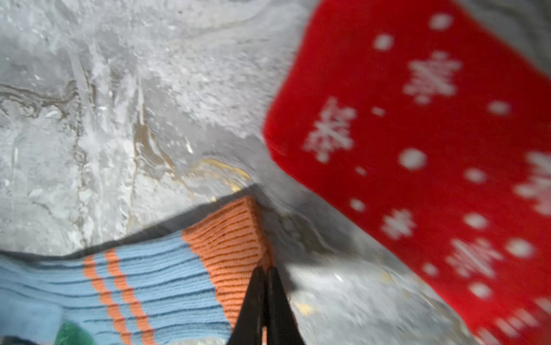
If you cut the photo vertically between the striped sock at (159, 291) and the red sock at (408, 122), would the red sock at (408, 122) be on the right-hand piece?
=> yes
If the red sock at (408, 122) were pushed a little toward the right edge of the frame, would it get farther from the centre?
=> yes
